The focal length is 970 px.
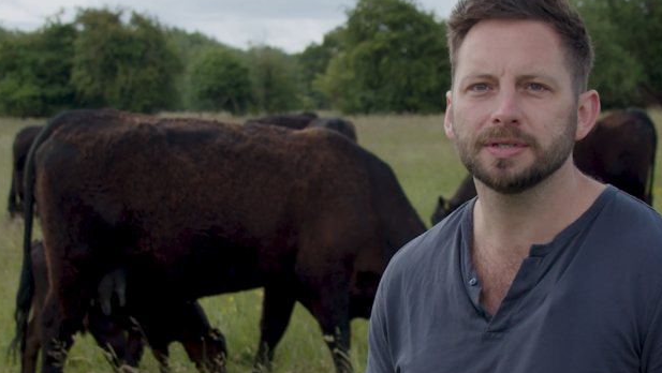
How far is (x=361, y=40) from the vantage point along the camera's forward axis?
6978 centimetres

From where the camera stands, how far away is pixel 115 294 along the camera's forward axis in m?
6.95

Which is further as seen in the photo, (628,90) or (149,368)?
(628,90)

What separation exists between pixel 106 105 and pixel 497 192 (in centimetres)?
5727

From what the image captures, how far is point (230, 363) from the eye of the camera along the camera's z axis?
24.9 ft

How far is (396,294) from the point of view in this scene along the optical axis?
245 centimetres

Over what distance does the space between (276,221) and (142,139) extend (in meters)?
1.13

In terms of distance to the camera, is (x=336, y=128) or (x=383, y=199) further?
(x=336, y=128)

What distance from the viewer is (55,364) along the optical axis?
22.4 feet

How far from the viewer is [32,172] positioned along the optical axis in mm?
7221

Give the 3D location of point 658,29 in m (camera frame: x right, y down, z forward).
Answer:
(21.46, -10.30, 63.95)

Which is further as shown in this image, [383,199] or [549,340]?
[383,199]

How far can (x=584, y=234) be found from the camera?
213 centimetres

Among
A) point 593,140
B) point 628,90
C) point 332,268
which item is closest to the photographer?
point 332,268

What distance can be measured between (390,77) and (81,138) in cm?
6031

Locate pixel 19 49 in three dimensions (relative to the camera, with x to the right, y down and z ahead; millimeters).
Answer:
(-21212, -9322, 66169)

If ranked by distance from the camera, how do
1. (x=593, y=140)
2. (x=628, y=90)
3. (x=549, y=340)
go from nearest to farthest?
1. (x=549, y=340)
2. (x=593, y=140)
3. (x=628, y=90)

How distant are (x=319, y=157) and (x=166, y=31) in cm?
5554

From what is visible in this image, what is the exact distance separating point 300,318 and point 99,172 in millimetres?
2589

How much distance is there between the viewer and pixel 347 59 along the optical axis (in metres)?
69.0

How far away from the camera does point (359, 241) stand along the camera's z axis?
7.08 metres

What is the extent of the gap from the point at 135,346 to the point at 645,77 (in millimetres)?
59640

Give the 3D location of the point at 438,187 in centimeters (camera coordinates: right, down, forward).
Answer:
(200, 1, 1806)
